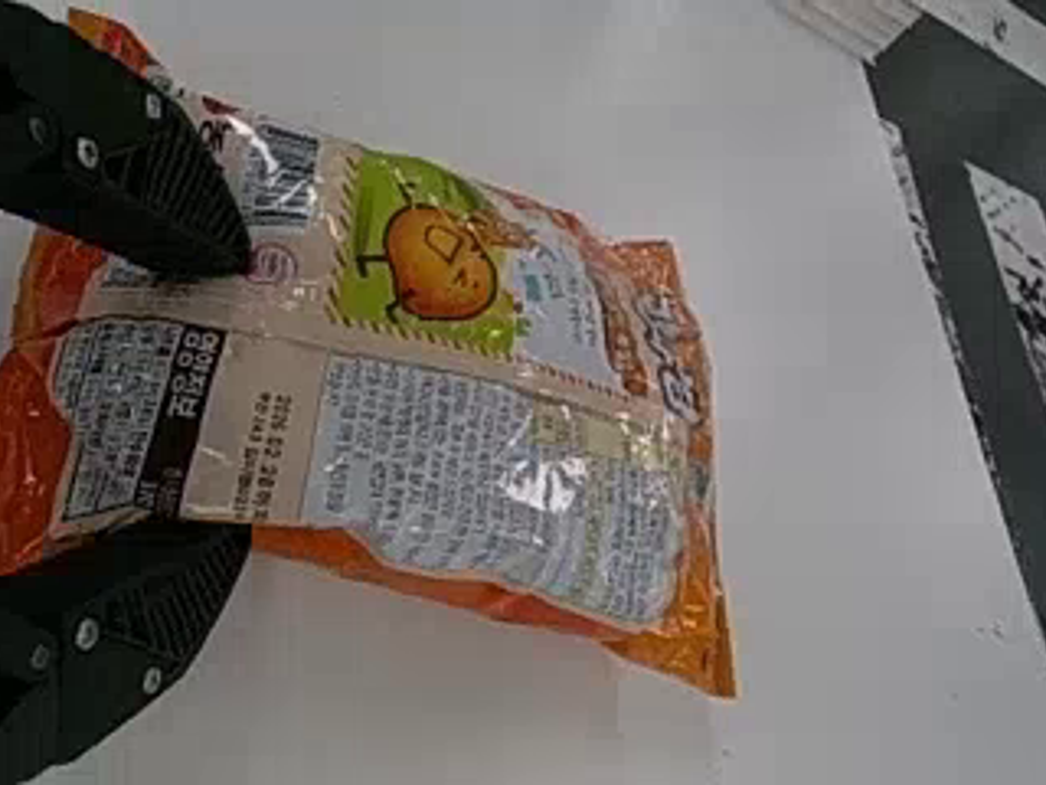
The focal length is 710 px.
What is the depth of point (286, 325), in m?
0.17
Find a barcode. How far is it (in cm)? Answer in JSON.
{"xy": [282, 155], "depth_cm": 19.0}
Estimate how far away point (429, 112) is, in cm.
31.7
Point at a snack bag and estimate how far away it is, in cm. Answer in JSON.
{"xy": [420, 400], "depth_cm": 18.2}
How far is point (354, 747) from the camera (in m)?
0.20
